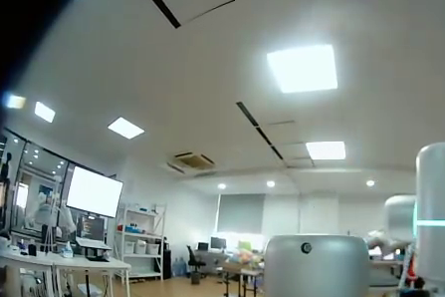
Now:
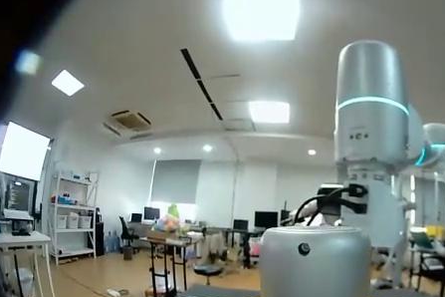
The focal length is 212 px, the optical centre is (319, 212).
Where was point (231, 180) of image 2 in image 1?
[295, 212]
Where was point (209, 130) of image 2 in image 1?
[271, 168]
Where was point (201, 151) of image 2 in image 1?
[264, 187]
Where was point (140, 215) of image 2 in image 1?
[207, 244]
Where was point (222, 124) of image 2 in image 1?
[283, 162]
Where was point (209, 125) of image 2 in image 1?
[270, 163]
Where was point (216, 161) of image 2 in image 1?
[279, 195]
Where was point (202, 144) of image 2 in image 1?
[265, 180]
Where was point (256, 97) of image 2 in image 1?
[312, 138]
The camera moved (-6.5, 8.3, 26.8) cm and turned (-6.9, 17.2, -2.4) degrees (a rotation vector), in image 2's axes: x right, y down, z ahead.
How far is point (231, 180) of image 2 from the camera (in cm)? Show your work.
Same point in image 1: (295, 212)
Lens distortion: too large to triangulate
Depth: about 451.4 cm
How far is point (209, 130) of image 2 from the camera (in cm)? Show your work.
Same point in image 1: (271, 168)
Lens distortion: too large to triangulate
Depth: about 340.1 cm
